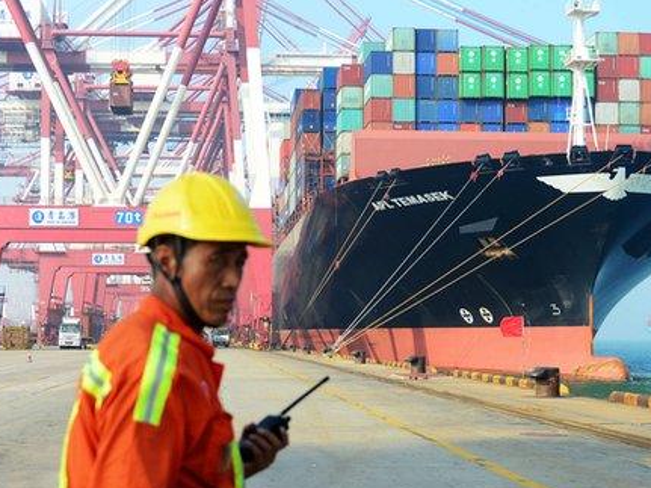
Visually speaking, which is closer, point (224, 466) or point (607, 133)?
point (224, 466)

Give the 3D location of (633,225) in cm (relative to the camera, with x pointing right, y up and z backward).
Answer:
(906, 53, -3387)

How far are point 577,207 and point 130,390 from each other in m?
31.2

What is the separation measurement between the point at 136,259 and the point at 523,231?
1466 inches

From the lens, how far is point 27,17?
4790cm

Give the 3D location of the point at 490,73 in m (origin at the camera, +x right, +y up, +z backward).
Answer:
(6.05, 6.28, -42.20)

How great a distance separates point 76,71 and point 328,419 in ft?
141

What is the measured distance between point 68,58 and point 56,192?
476 inches

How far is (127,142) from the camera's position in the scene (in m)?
75.8

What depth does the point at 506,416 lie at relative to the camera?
17.7m

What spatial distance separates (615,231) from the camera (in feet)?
109

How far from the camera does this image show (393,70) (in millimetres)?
42437

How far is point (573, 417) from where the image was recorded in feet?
56.8

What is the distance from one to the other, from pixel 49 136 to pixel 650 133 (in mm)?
33450

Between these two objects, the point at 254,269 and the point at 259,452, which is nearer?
the point at 259,452

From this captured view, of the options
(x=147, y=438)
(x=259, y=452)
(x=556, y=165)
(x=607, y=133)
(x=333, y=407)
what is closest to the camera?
(x=147, y=438)

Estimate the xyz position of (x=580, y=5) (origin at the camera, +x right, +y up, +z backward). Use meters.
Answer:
(7.52, 7.03, -33.95)

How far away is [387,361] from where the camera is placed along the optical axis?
41233mm

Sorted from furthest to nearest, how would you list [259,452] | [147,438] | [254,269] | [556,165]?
1. [254,269]
2. [556,165]
3. [259,452]
4. [147,438]

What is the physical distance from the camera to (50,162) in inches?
2482

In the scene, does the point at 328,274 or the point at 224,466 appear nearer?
the point at 224,466

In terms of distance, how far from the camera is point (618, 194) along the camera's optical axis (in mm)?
32191

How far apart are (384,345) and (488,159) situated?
34.6 feet
